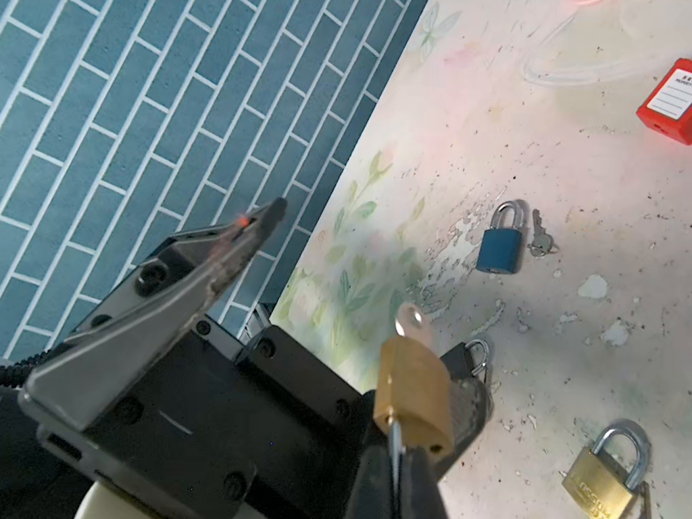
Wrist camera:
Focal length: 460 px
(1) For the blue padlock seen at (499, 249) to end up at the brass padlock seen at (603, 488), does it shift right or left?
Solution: right
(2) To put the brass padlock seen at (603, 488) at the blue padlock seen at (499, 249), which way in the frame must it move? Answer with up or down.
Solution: up
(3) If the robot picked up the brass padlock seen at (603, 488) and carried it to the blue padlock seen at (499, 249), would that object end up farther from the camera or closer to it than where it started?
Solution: farther
